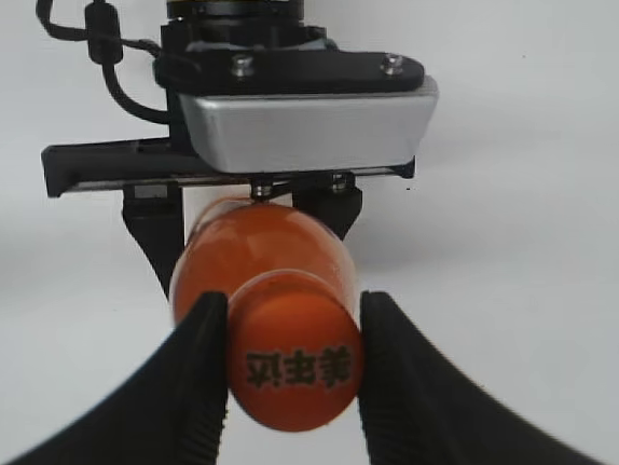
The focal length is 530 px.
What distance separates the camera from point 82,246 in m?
0.33

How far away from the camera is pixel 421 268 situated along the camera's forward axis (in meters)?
0.37

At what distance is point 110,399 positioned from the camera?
0.08 meters

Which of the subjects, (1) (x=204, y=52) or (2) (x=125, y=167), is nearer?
(1) (x=204, y=52)

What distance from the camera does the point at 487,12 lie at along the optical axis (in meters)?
0.35

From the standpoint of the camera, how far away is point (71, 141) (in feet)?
1.05

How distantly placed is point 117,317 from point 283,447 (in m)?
0.14

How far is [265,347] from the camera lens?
106 millimetres

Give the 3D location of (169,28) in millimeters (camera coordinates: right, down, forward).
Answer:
(-51, -75, 193)

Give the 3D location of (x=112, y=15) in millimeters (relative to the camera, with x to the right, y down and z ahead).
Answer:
(-89, -98, 238)

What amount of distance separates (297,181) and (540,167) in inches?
8.63

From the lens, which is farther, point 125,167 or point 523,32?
point 523,32

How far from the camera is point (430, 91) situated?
152mm

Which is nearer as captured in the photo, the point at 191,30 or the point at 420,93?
the point at 420,93

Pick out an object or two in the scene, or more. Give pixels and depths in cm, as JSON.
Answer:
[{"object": "orange cap", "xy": [293, 365], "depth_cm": 10.6}]

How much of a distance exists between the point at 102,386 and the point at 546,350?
0.30m

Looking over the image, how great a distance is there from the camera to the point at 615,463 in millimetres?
397

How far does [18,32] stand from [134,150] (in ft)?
0.53
